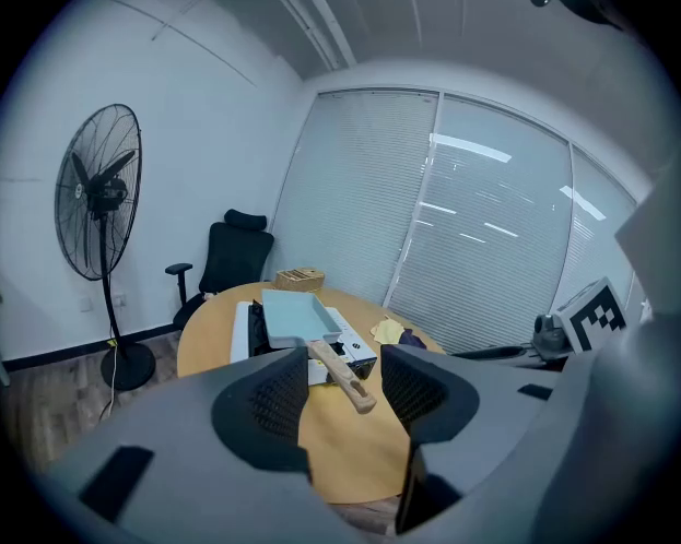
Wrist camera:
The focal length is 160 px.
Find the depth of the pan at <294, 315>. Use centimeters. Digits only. 40
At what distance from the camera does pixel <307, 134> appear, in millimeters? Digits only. 1084
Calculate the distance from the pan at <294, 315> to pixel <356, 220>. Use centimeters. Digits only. 76
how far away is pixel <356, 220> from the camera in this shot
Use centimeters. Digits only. 99
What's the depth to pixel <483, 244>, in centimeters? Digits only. 73
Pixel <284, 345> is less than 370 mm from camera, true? yes
